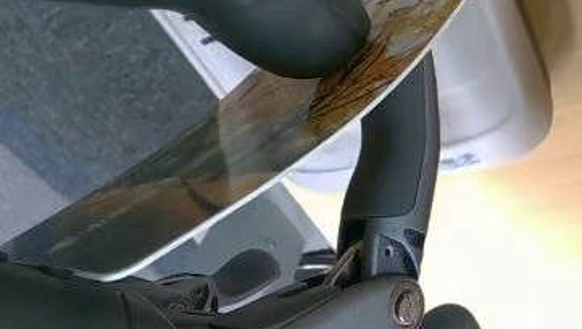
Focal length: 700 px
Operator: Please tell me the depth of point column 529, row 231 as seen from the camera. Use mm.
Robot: It's roughly 269 millimeters from the lens.
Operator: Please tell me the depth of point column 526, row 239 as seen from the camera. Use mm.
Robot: It's roughly 273 millimeters from the lens.
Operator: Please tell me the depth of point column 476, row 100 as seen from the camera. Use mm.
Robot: It's roughly 185 millimeters from the lens.
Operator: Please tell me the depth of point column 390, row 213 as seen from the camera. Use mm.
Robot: It's roughly 128 millimeters from the lens.
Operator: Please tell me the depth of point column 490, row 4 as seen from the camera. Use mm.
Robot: It's roughly 162 millimeters from the lens.
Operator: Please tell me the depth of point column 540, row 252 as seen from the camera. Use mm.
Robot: It's roughly 277 millimeters from the lens.
